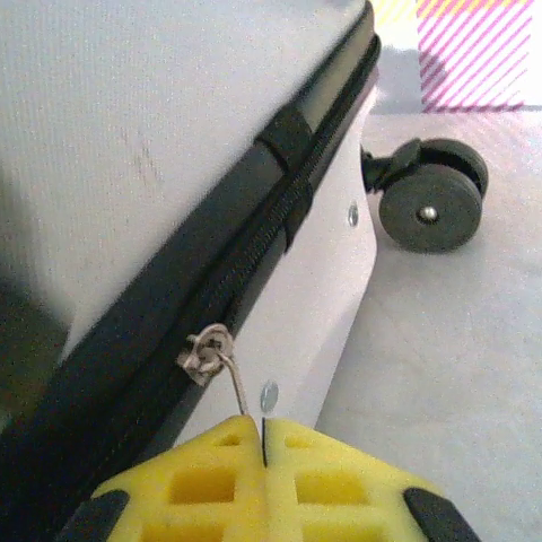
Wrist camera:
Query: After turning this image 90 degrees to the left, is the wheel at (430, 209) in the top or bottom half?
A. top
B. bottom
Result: A. top
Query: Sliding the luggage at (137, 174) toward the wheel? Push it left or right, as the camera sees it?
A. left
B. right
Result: B. right
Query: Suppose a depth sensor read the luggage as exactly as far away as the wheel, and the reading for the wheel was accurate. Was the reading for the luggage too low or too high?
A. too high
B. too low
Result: A. too high
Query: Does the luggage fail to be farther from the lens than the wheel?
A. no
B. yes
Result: B. yes
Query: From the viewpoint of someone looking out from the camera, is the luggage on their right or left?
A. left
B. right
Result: A. left
